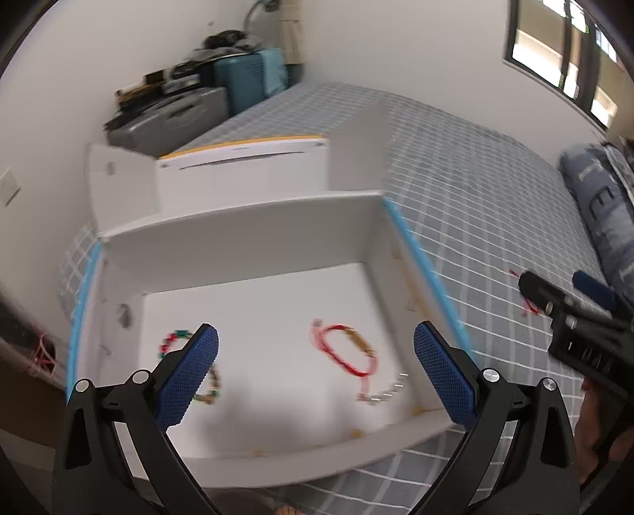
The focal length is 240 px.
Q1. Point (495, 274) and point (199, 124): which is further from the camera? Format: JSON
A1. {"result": "point (199, 124)"}

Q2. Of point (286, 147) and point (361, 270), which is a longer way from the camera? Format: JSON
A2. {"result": "point (286, 147)"}

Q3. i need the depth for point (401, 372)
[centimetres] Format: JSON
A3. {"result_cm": 24.7}

